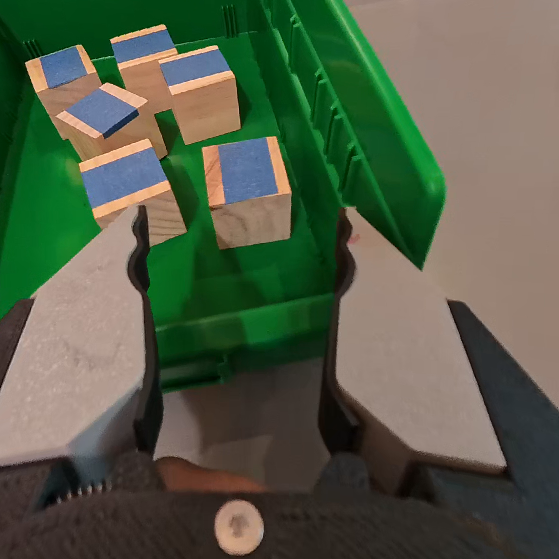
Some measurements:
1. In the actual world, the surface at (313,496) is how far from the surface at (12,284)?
~21.3 cm
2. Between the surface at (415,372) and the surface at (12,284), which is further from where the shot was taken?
the surface at (12,284)
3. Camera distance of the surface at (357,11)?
~33.0 cm
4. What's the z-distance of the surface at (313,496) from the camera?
~5.7 cm
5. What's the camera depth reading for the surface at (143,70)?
~24.1 cm
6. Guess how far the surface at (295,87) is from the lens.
~20.8 cm
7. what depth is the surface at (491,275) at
~21.2 cm
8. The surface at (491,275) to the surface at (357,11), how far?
~25.6 cm
